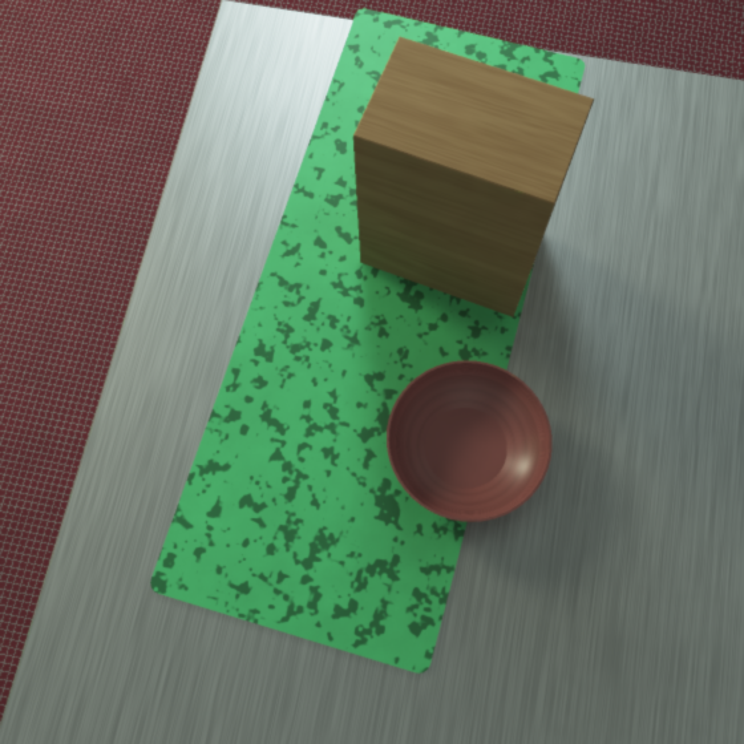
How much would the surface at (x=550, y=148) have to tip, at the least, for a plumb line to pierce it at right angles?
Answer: Approx. 0°
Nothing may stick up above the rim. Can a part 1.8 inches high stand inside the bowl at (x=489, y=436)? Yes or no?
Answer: No
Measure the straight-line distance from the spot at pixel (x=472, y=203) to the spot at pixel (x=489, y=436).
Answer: Approx. 7.3 inches
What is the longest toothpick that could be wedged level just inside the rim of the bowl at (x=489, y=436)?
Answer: Approx. 4.5 inches
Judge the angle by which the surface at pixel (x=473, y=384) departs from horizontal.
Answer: Approx. 38°
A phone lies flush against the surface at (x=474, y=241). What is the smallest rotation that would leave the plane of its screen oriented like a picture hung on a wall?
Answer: Approx. 0°
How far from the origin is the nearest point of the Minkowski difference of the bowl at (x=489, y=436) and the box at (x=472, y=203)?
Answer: Approx. 2.1 inches
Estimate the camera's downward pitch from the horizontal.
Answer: Approx. 72°
